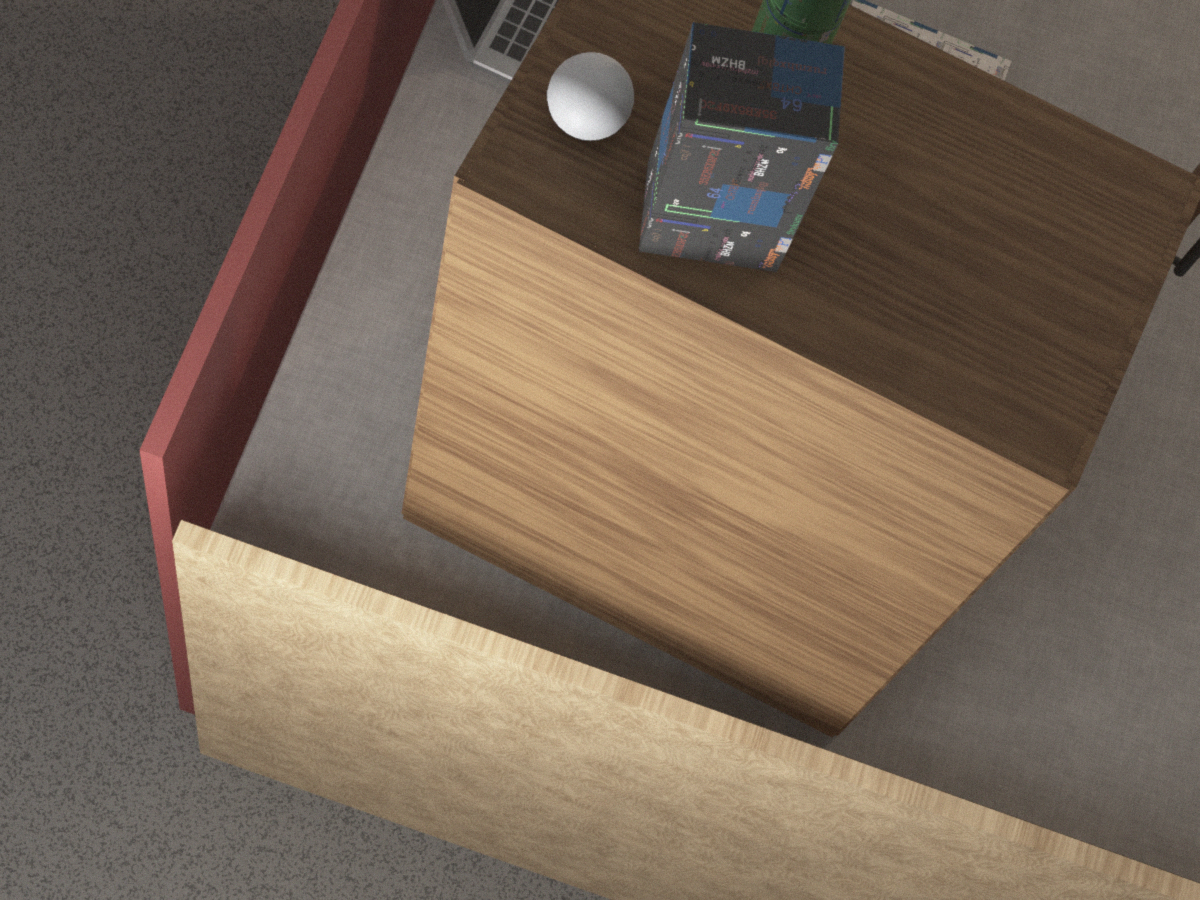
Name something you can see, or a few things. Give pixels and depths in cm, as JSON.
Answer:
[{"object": "ball", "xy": [590, 96], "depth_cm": 143.1}]

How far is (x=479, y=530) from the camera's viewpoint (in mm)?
1997

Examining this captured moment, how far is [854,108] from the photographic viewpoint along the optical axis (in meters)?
1.52

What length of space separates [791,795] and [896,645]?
283mm

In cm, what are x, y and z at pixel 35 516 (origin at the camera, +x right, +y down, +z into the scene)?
(-68.7, 8.1, 271.3)

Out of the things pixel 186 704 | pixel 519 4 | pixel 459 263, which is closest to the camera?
pixel 459 263

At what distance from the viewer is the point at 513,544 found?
1.99m

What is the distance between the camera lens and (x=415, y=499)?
2003 millimetres

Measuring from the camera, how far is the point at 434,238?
2171mm

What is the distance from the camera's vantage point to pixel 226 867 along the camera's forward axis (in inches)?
102.03

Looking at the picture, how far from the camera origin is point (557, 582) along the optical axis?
2.02 m

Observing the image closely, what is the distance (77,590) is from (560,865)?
672mm

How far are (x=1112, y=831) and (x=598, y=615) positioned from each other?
512 mm

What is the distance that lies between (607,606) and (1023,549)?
0.42 metres

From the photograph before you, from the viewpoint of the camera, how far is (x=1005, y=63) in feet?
7.61

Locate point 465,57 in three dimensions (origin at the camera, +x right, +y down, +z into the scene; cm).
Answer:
(-13.5, -39.3, 223.4)

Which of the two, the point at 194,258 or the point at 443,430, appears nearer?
the point at 443,430

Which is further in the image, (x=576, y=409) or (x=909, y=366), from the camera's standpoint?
(x=576, y=409)
